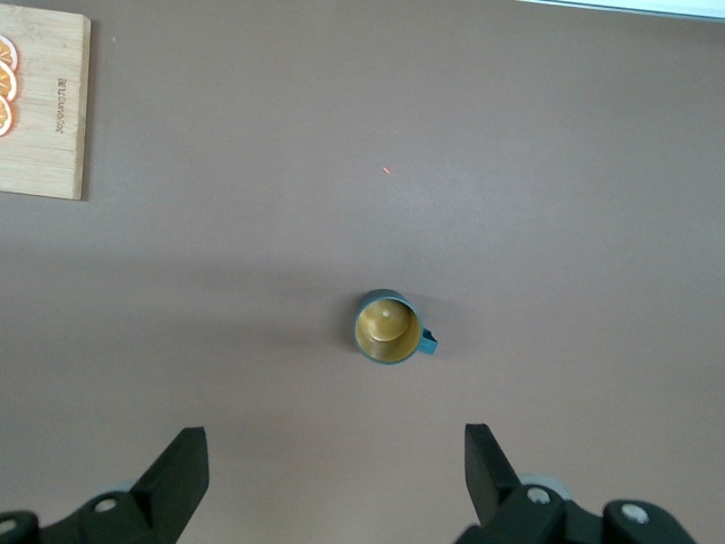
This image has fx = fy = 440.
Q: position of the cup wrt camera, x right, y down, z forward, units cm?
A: [3.6, 8.2, 60.0]
